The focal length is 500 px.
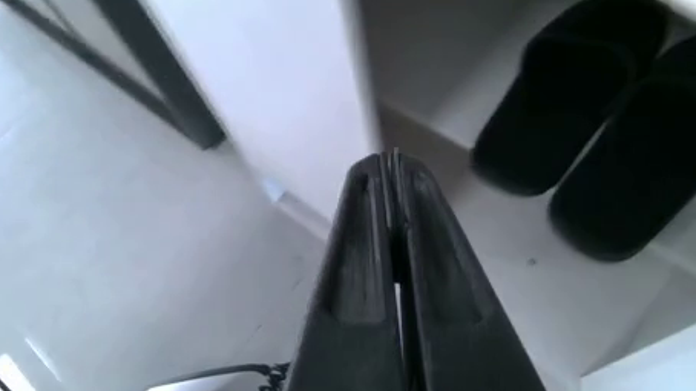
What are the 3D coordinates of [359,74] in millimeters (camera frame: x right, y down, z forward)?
(8, -83, 339)

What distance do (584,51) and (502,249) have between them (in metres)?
0.270

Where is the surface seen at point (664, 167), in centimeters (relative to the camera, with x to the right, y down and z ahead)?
(24.0, -2.1, 37.3)

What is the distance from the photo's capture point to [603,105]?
41.5 cm

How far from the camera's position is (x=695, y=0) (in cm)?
18.3

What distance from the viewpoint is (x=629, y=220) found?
37.2cm

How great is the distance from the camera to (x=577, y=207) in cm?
39.4

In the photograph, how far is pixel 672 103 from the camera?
378 millimetres

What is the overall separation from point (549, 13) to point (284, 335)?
1.978ft

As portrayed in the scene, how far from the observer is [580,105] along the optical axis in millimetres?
421

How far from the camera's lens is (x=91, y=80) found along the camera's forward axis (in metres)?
1.132

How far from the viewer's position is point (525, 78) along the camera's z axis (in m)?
0.444

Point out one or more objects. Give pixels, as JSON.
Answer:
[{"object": "glossy pale floor", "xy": [19, 197]}]
